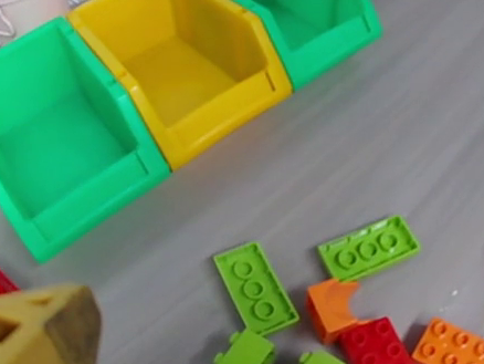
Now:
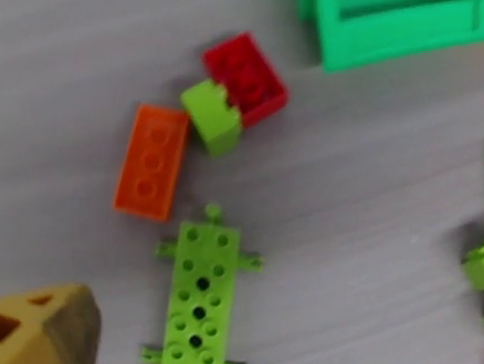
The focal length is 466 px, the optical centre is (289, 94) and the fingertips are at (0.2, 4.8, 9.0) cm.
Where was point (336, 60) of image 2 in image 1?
[39, 252]
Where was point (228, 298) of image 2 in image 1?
out of view
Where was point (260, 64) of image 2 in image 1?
out of view
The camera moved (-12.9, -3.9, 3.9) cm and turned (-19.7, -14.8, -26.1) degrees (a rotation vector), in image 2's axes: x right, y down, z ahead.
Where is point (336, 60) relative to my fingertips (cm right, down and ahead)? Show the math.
In image 1: (39, 252)
Lens distortion: too large to triangulate
Depth ≈ 26.7 cm
Right of the camera = (x − centre x) × depth ÷ focal length = (336 − 289) × 26.7 ÷ 466 = 2.7 cm
Down from the camera = (y − centre y) × depth ÷ focal length = (60 − 94) × 26.7 ÷ 466 = -1.9 cm
Offset = (right, down, depth) − fingertips = (2.7, -1.9, 26.7) − (0.2, 4.8, 9.0) = (2.5, -6.7, 17.7) cm
If I closed now, would that point be between the fingertips? no
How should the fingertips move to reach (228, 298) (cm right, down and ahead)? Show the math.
In image 1: out of view, so can't triangulate
Depth ≈ 21.9 cm
Right of the camera ≈ -3.2 cm
Down from the camera ≈ 10.4 cm
Offset = (right, down, depth) − fingertips = (-3.2, 10.4, 21.9) − (0.2, 4.8, 9.0) = (-3.4, 5.6, 12.9) cm
If I closed now, would that point be between the fingertips? no
